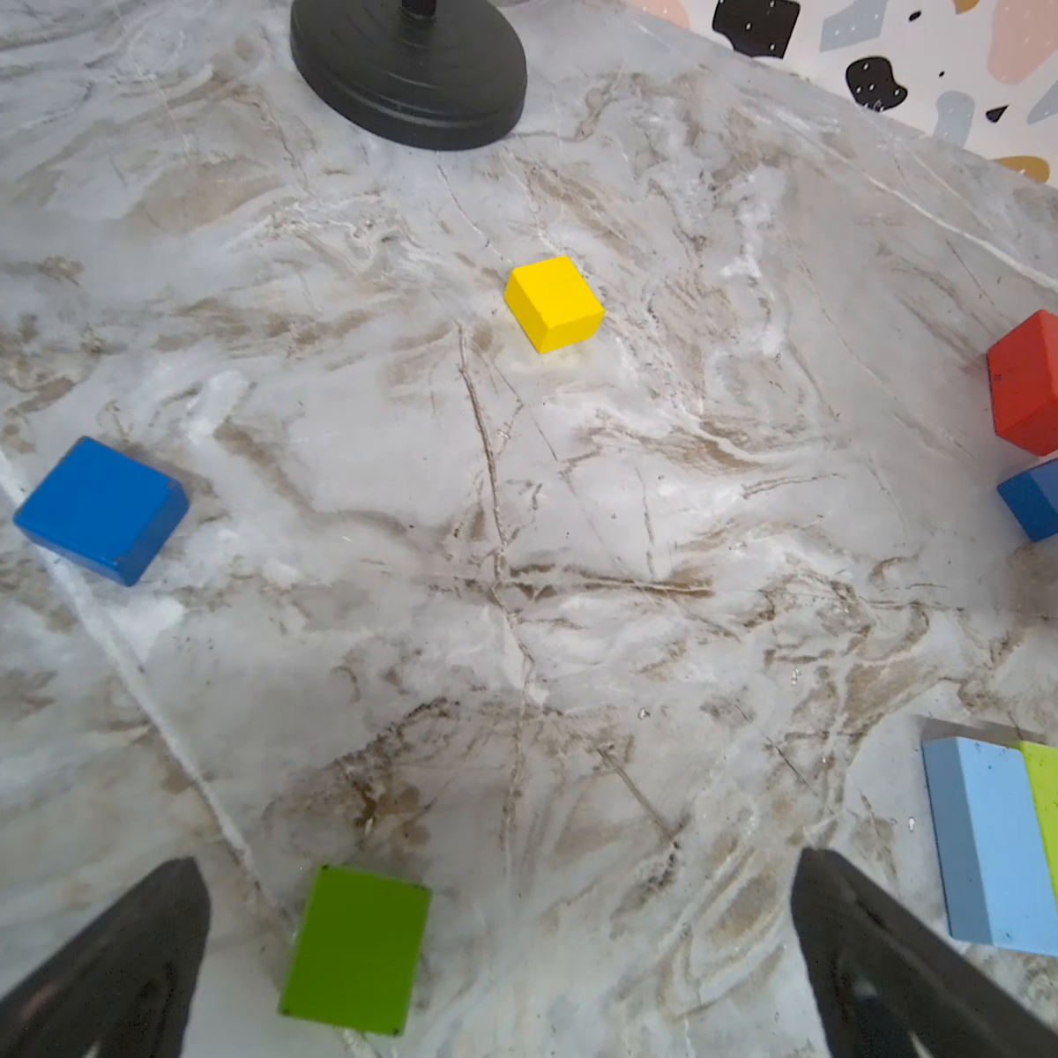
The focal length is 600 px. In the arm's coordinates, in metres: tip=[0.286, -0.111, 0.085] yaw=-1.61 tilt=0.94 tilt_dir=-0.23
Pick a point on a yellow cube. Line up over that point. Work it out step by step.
Yellow cube: pixel (553, 302)
Where the gripper would land: (432, 888)
Offset right in the picture ~ 0.039 m
Offset up in the picture ~ 0.195 m
Picture right, in the arm's axes = (cos(yaw), sin(yaw)) = (cos(-1.61), sin(-1.61)) = (-0.039, -0.999)
Picture up, in the arm's axes = (-sin(yaw), cos(yaw)) = (0.999, -0.039)
Move = offset right * picture right + offset up * picture up = 0.039 * (-0.039, -0.999) + 0.195 * (0.999, -0.039) = (0.193, -0.047) m
Goal = tip + move = (0.286, -0.111) + (0.193, -0.047) = (0.479, -0.158) m
Distance to move = sqrt(0.193**2 + (-0.047)**2) = 0.199 m
Lined up already (within 0.02 m)? 0.199 >= 0.02, so no
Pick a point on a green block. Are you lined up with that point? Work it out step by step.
Green block: pixel (365, 916)
Where the gripper would land: (432, 888)
Offset right in the picture ~ -0.016 m
Offset up in the picture ~ -0.006 m
Picture right, in the arm's axes = (cos(yaw), sin(yaw)) = (cos(-1.61), sin(-1.61)) = (-0.039, -0.999)
Picture up, in the arm's axes = (-sin(yaw), cos(yaw)) = (0.999, -0.039)
Move = offset right * picture right + offset up * picture up = -0.016 * (-0.039, -0.999) + (-0.006) * (0.999, -0.039) = (-0.005, 0.016) m
Goal = tip + move = (0.286, -0.111) + (-0.005, 0.016) = (0.281, -0.095) m
Distance to move = sqrt((-0.005)**2 + 0.016**2) = 0.017 m
Lined up (within 0.02 m)? 0.017 < 0.02, so yes
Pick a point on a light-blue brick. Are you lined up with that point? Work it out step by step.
Light-blue brick: pixel (994, 865)
Where the gripper would land: (432, 888)
Offset right in the picture ~ 0.184 m
Offset up in the picture ~ 0.003 m
Picture right, in the arm's axes = (cos(yaw), sin(yaw)) = (cos(-1.61), sin(-1.61)) = (-0.039, -0.999)
Picture up, in the arm's axes = (-sin(yaw), cos(yaw)) = (0.999, -0.039)
Move = offset right * picture right + offset up * picture up = 0.184 * (-0.039, -0.999) + 0.003 * (0.999, -0.039) = (-0.004, -0.184) m
Goal = tip + move = (0.286, -0.111) + (-0.004, -0.184) = (0.282, -0.295) m
Distance to move = sqrt((-0.004)**2 + (-0.184)**2) = 0.184 m
Lined up (within 0.02 m)? 0.184 >= 0.02, so no
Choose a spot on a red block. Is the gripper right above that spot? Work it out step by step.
Red block: pixel (1046, 398)
Where the gripper would land: (432, 888)
Offset right in the picture ~ 0.283 m
Offset up in the picture ~ 0.189 m
Picture right, in the arm's axes = (cos(yaw), sin(yaw)) = (cos(-1.61), sin(-1.61)) = (-0.039, -0.999)
Picture up, in the arm's axes = (-sin(yaw), cos(yaw)) = (0.999, -0.039)
Move = offset right * picture right + offset up * picture up = 0.283 * (-0.039, -0.999) + 0.189 * (0.999, -0.039) = (0.178, -0.290) m
Goal = tip + move = (0.286, -0.111) + (0.178, -0.290) = (0.464, -0.401) m
Distance to move = sqrt(0.178**2 + (-0.290)**2) = 0.340 m
Lined up (within 0.02 m)? 0.340 >= 0.02, so no
